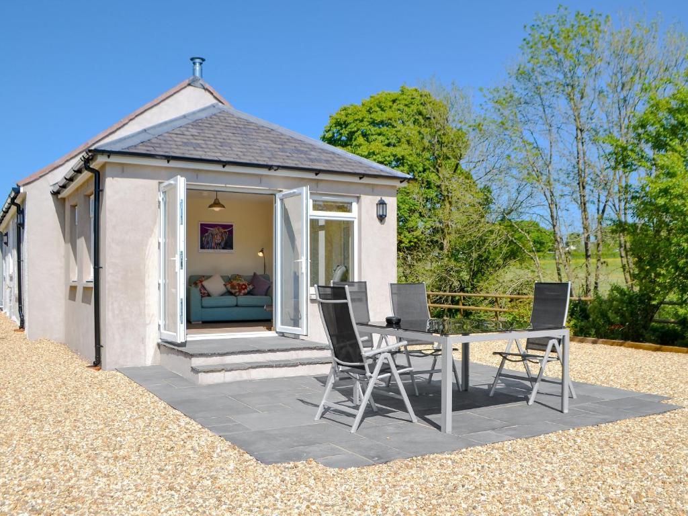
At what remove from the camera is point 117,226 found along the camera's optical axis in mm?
7977

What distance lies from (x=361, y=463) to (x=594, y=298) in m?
9.78

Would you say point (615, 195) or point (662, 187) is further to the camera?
point (615, 195)

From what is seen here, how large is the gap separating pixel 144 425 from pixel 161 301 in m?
3.26

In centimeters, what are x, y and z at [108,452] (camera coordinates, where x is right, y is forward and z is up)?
(-170, 429, -140)

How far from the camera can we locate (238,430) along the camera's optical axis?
15.9 feet

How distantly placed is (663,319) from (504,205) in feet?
21.4

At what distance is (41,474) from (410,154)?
18707 mm

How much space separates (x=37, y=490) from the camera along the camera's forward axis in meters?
3.52

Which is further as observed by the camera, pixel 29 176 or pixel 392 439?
pixel 29 176

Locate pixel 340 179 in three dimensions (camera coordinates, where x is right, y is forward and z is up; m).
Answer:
(-0.05, 9.39, 1.25)

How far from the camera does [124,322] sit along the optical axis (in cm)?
802

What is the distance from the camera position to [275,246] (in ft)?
29.7

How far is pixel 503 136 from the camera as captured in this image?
17266 millimetres

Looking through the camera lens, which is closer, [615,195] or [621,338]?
[621,338]

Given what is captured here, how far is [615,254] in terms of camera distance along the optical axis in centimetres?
1532

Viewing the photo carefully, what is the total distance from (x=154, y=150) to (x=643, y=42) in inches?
493

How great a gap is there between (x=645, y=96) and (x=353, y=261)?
9400mm

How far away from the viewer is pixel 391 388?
6738 millimetres

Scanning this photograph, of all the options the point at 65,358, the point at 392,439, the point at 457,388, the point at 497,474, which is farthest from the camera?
the point at 65,358

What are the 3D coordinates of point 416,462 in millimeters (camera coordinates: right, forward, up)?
(486, 4004, -1376)

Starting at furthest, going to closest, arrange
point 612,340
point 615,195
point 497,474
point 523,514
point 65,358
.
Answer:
point 615,195 > point 612,340 > point 65,358 > point 497,474 > point 523,514

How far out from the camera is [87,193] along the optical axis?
385 inches
